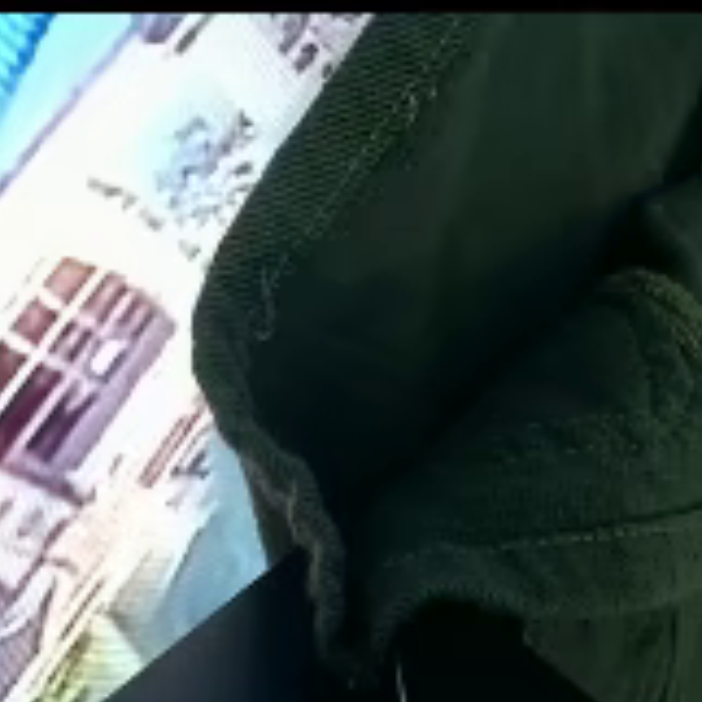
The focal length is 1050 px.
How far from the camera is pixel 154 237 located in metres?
0.167

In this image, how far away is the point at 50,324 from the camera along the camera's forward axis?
0.155m

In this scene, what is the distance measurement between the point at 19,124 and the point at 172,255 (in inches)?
1.28

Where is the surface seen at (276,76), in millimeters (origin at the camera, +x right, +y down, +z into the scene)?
(-13, -47, 181)

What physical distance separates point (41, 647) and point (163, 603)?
0.023m

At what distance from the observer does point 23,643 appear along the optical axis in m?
0.158

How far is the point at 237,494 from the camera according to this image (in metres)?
0.185

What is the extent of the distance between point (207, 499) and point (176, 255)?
4.3 centimetres

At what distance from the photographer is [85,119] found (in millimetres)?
156

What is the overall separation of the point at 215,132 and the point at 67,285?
0.121 ft

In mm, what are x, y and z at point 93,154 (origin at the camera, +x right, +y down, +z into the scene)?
(-39, -29, 157)

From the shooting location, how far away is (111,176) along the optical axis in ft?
0.524

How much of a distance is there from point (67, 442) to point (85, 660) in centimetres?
3.7

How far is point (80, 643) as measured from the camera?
0.543ft

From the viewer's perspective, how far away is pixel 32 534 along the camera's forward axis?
157 millimetres

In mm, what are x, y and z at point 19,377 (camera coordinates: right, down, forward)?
(-49, 4, 153)

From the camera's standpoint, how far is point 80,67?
154 mm
